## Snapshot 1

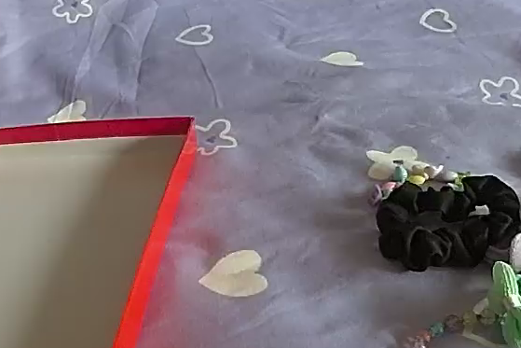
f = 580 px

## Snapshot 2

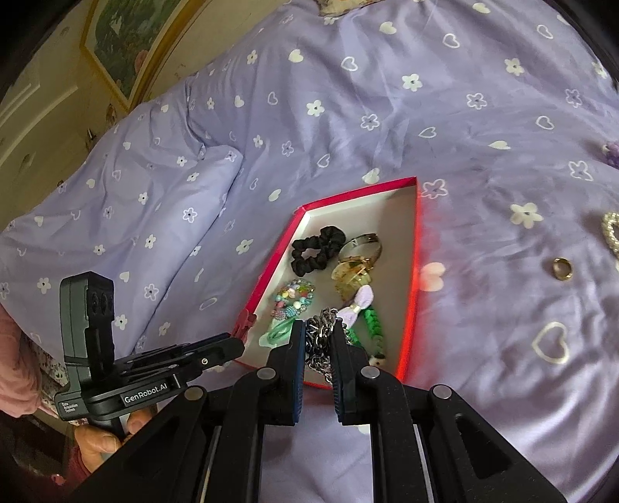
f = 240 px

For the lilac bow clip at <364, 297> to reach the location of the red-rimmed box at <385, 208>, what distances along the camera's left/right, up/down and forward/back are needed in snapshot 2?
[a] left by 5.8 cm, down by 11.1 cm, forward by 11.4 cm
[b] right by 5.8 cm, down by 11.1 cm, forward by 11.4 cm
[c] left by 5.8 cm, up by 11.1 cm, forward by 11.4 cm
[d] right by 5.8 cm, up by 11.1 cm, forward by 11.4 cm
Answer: [d] right by 5.8 cm, up by 11.1 cm, forward by 11.4 cm
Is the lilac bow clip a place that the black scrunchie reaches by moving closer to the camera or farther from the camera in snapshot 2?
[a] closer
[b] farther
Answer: [a] closer
